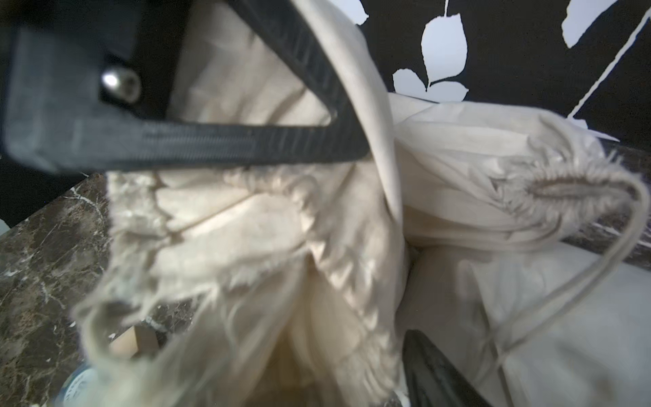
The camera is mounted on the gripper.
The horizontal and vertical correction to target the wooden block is 7.3 inches left and 4.9 inches down.
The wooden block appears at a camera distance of 8.9 inches.
